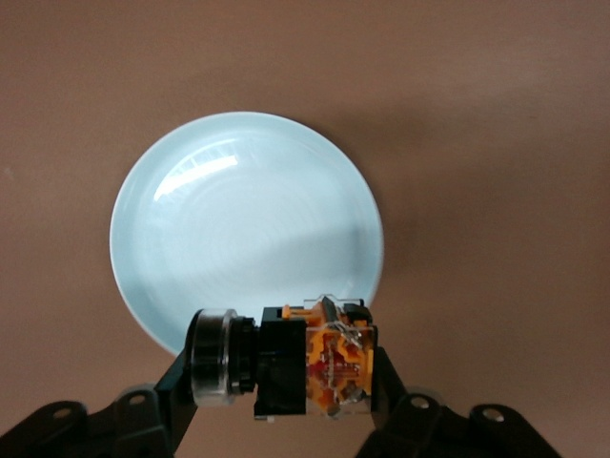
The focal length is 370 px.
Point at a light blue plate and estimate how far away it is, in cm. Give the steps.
Pixel: (242, 214)
Edge pixels: (110, 256), (367, 188)
Apparent span = √((367 − 110)² + (256 − 188)²) = 266 px
True span ≈ 18.1 cm
Distance from the camera = focal length × true span ÷ apparent span = 370 × 18.1 ÷ 266 = 25.2 cm
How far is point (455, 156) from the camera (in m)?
0.27
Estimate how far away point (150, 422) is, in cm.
9.6
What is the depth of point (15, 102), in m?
0.24
